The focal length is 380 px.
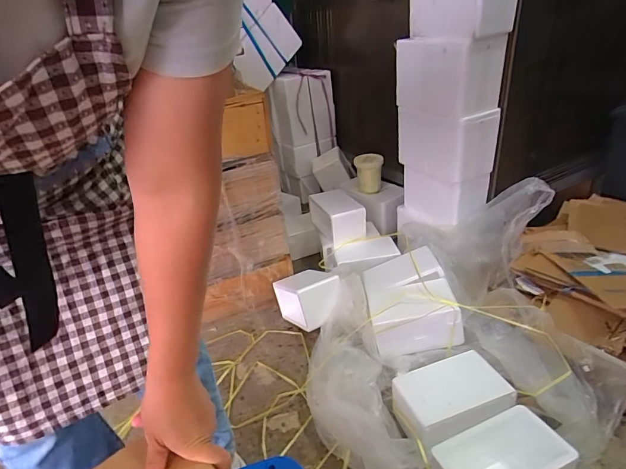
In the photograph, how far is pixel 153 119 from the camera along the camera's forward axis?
28.6cm

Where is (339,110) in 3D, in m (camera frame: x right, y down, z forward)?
(0.127, -0.601, 1.854)

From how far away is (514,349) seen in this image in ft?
2.92

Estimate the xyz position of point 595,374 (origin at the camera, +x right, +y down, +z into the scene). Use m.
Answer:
(0.577, 0.286, 0.781)

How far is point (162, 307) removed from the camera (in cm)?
37.7

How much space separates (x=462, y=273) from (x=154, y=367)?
0.93 metres

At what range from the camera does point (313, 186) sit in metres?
1.89

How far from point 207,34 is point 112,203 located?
0.30m

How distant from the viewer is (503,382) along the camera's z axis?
0.83 m

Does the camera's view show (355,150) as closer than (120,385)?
No

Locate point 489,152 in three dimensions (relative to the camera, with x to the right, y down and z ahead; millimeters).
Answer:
(568, -263, 1230)

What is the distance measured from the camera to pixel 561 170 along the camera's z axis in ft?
4.09

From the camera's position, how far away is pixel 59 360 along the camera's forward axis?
47.6 centimetres

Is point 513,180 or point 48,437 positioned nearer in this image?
point 48,437

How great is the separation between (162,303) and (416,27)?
108.8 cm

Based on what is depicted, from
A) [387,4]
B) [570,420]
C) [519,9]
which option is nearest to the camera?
[570,420]

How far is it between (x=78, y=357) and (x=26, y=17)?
16.67 inches

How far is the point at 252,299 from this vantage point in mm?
1203

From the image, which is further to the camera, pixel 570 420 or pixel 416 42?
pixel 416 42

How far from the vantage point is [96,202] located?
47.0 centimetres

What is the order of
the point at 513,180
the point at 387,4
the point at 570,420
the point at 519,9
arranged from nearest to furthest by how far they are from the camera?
the point at 570,420 → the point at 519,9 → the point at 513,180 → the point at 387,4

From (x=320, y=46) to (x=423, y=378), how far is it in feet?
5.14

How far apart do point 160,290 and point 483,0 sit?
103.7 centimetres
